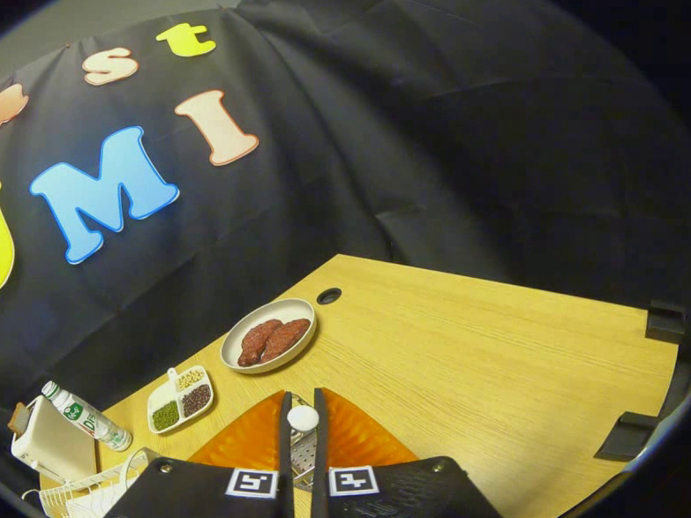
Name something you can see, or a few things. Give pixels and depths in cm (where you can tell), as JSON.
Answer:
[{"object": "table", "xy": [485, 365], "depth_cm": 26.6}, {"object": "white wire rack", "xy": [88, 498]}, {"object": "white box", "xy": [53, 449]}, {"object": "bottle", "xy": [86, 416], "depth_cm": 24.5}, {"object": "spoon", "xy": [303, 418]}, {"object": "orange plate", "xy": [357, 440], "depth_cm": 8.7}]

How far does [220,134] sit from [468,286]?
2.524ft

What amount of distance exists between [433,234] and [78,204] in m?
0.981

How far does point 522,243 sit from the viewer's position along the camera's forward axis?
2.021 ft

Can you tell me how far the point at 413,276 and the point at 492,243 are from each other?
0.332 metres

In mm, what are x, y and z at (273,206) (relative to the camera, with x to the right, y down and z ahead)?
(-204, -175, 802)

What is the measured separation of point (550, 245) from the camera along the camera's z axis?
0.551 meters

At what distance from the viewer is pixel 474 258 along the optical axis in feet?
2.486

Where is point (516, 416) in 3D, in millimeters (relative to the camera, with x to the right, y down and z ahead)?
(163, 155, 189)

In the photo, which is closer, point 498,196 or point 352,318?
point 352,318

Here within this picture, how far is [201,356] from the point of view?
1.749 ft

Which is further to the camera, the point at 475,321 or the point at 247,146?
the point at 247,146

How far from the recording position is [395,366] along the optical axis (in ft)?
1.062

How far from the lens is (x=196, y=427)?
0.322 metres

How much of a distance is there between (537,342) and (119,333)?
834mm

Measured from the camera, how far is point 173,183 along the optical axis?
637 millimetres

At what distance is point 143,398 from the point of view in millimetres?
442

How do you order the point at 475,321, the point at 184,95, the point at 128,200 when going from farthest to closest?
the point at 184,95
the point at 128,200
the point at 475,321
